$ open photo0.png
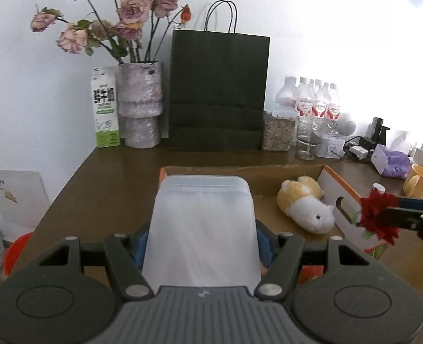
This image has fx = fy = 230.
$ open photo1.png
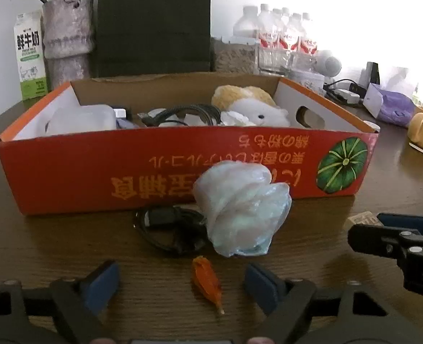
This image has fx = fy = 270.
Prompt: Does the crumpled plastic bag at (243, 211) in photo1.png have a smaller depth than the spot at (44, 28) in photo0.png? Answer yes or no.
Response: yes

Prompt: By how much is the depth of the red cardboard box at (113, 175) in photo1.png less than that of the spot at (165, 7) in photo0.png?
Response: 206 mm

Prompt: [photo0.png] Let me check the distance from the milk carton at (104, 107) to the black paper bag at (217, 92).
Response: 314 mm

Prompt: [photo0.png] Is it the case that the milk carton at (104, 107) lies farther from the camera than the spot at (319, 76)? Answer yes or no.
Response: no

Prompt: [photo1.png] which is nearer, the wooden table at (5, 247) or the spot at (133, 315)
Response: the spot at (133, 315)

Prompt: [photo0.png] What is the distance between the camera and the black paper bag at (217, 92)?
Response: 562 mm

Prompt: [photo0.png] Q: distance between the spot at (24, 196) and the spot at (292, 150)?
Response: 1132 mm

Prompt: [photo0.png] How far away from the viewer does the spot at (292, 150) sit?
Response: 677 mm

